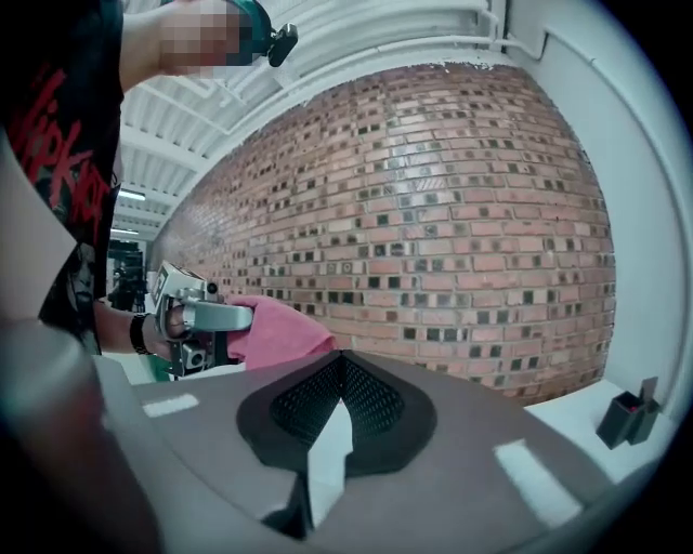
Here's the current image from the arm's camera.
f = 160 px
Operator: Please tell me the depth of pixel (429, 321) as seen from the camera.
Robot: 53.3 centimeters.
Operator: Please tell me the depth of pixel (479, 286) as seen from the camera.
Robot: 46.7 centimeters.
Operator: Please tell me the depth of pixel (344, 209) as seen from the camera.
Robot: 69.6 centimeters.
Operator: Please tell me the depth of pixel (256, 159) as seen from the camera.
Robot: 104.5 centimeters.
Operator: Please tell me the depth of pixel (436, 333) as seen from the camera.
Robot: 51.8 centimeters.
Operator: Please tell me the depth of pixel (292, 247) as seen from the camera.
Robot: 80.8 centimeters.
